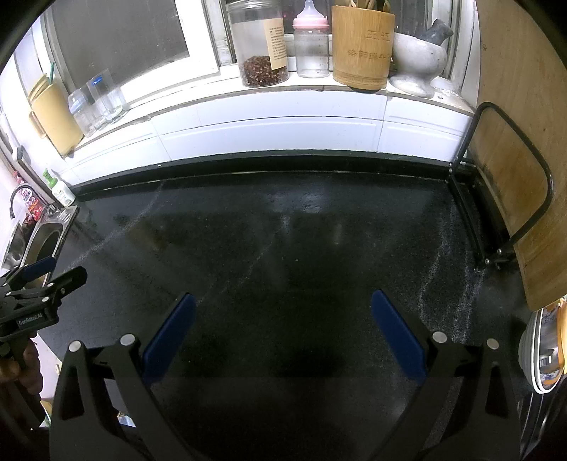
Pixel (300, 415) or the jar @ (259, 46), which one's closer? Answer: Pixel (300, 415).
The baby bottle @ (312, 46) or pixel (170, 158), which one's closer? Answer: The baby bottle @ (312, 46).
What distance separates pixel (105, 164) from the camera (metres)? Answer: 0.424m.
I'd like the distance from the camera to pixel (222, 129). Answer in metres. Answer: 0.364m.
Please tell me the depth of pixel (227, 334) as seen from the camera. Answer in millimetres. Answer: 269mm.
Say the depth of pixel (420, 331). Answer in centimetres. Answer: 7.0cm.
